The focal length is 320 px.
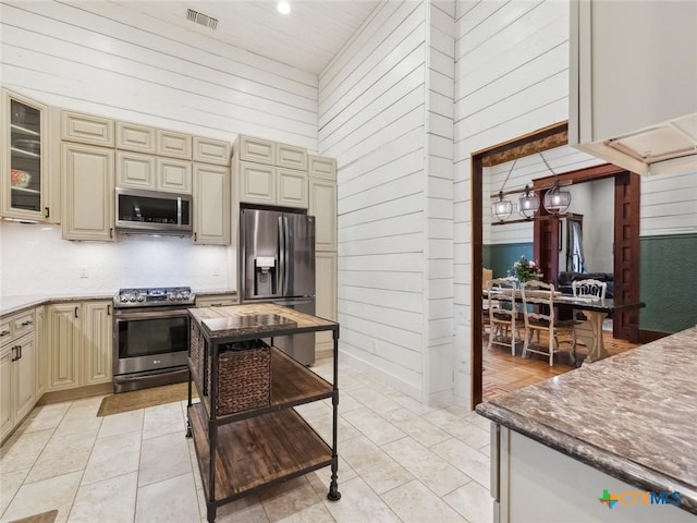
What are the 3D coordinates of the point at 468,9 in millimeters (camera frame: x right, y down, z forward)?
(1112, -2329, 2994)

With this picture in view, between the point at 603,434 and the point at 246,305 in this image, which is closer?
the point at 603,434

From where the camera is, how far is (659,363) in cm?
108

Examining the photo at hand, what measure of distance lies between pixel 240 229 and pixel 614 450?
3657mm

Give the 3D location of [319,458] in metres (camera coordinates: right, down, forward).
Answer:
(-0.16, 1.12, 1.85)

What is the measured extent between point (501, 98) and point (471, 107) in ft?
1.03

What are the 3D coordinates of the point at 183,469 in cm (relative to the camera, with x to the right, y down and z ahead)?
(-107, 134, 209)

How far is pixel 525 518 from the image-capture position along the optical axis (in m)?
0.72

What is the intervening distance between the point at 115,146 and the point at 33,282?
1618mm

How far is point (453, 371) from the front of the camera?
3.12 meters

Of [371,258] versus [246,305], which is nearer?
[246,305]

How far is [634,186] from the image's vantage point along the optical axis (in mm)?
2914

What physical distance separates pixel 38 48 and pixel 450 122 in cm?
431

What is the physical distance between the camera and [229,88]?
14.5 ft

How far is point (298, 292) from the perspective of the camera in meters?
4.03

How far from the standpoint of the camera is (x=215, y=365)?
1.54m

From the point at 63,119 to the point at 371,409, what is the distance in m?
4.09

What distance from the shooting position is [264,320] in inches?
69.2

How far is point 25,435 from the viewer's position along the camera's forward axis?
2461mm

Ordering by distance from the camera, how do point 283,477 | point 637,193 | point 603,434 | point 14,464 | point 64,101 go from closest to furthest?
1. point 603,434
2. point 283,477
3. point 14,464
4. point 637,193
5. point 64,101

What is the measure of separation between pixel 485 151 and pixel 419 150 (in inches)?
22.8

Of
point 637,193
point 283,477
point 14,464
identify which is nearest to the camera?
point 283,477
